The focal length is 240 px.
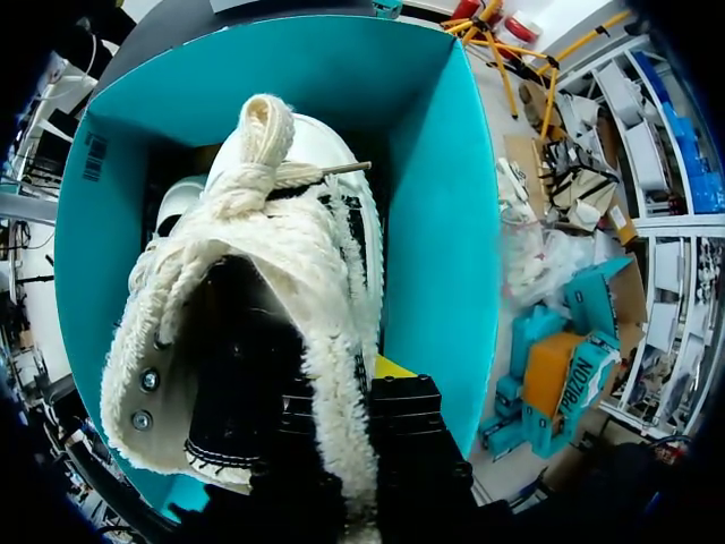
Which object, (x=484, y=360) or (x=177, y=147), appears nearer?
(x=484, y=360)

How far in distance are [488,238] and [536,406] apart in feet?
4.059

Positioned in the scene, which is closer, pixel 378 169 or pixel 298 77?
pixel 298 77

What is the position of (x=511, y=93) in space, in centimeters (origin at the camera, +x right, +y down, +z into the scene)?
(92.7, -109.6, 97.4)

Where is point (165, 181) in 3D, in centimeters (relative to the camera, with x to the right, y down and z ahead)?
(-22.7, -10.0, 19.1)

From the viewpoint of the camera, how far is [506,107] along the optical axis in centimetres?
108.9

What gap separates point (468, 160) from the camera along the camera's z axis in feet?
0.337

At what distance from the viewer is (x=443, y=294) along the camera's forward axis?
128 mm

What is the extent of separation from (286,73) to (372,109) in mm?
84

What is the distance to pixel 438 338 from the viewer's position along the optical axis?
0.426 ft

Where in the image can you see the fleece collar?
(329,295)

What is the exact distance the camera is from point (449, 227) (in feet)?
0.406

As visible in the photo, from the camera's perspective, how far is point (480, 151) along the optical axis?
9.4 centimetres

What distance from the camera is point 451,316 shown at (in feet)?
0.393

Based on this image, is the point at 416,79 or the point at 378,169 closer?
the point at 416,79

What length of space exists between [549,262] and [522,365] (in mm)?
559

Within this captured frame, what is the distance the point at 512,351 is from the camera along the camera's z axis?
1.096 meters

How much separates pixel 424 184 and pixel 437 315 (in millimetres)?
85
